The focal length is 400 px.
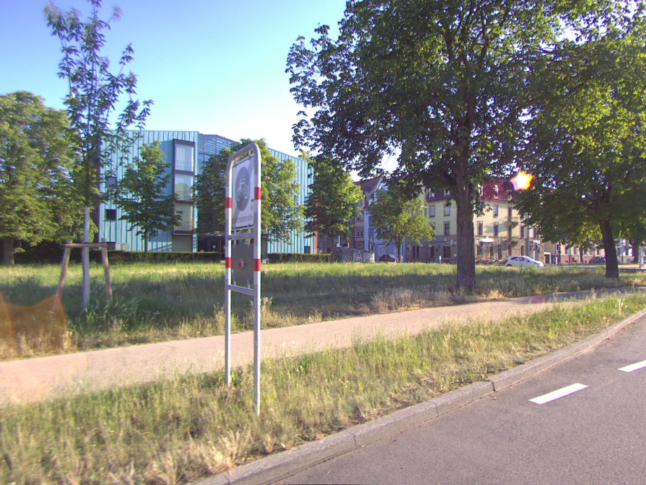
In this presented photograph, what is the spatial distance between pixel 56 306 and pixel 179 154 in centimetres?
4082

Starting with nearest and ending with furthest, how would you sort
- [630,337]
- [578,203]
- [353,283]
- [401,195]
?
[630,337], [401,195], [353,283], [578,203]

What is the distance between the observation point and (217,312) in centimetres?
694

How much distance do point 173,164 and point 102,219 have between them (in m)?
9.23

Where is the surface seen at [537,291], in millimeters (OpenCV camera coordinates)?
(7016, 1527, 12898)

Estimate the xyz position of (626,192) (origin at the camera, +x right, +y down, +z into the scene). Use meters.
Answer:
(14.94, -2.34, 19.41)

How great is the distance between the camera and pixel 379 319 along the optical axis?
766 cm

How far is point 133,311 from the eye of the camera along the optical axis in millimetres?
6920

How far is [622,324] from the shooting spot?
7.87m

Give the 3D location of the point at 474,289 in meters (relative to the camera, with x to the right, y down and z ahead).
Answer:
(4.49, 1.34, 11.71)

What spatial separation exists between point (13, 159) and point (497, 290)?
3098 centimetres

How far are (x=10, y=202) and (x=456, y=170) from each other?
23302mm

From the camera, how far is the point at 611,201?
16.4 m

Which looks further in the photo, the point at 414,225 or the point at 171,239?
the point at 171,239

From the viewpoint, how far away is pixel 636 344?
20.3 feet

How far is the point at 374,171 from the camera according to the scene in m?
13.7

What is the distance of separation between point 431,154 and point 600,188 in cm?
1446

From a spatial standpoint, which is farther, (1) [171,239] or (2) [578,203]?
(1) [171,239]

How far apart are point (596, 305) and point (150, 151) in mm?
30103

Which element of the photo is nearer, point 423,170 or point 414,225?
point 423,170

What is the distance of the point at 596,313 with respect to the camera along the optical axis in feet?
26.6

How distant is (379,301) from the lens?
9.27 m

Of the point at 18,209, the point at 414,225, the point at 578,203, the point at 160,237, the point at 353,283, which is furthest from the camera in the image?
the point at 160,237
